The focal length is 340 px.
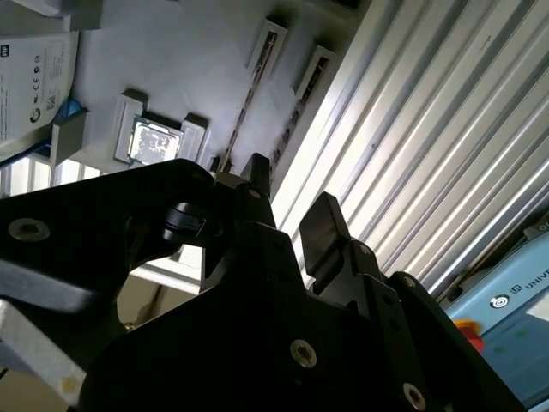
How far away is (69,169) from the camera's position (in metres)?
0.286

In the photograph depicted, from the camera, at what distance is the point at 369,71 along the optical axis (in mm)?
245

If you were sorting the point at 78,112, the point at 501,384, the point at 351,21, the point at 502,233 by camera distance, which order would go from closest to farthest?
the point at 501,384 → the point at 351,21 → the point at 78,112 → the point at 502,233

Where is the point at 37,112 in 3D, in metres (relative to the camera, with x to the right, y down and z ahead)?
(-0.149, -0.058, 0.212)

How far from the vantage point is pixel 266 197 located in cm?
11.5

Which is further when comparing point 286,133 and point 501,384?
point 286,133

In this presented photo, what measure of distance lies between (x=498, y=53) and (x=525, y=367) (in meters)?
0.333

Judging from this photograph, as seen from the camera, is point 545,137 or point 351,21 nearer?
point 351,21

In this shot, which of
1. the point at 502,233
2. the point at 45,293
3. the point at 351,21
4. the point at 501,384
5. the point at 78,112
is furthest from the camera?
the point at 502,233

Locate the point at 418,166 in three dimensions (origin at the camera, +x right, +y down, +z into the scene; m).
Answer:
(0.121, -0.033, 0.283)

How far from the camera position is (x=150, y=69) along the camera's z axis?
9.44 inches

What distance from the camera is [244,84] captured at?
0.245m

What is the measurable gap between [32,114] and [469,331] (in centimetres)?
39.1

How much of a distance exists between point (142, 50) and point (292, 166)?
14.0 cm

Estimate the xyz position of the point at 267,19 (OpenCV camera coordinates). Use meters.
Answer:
(-0.004, -0.123, 0.223)

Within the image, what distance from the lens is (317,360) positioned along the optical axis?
0.207 feet

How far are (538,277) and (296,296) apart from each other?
31.5 centimetres

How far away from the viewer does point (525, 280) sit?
294 mm

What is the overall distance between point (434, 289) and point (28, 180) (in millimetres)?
403

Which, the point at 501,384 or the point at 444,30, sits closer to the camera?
the point at 501,384

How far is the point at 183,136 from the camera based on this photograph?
25.5 centimetres

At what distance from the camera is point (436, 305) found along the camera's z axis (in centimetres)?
10.6

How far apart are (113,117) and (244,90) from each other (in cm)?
10.2
